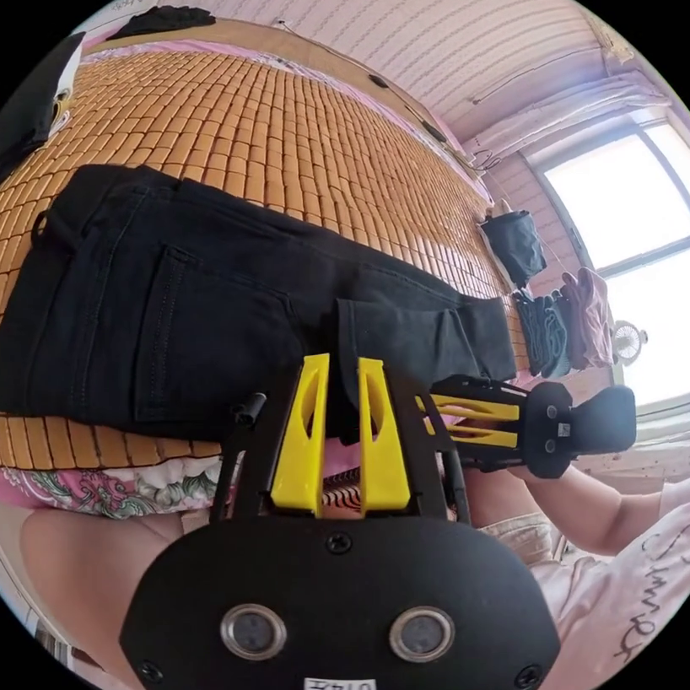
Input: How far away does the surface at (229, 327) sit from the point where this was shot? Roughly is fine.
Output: approximately 17 centimetres
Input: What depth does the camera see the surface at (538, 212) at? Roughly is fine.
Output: approximately 132 centimetres
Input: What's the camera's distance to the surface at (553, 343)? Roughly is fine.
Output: approximately 62 centimetres
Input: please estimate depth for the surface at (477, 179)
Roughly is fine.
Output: approximately 102 centimetres
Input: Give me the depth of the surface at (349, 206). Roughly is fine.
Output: approximately 34 centimetres
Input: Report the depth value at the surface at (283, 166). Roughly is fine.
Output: approximately 28 centimetres
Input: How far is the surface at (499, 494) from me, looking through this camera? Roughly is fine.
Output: approximately 31 centimetres
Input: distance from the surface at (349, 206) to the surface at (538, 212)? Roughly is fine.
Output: approximately 199 centimetres
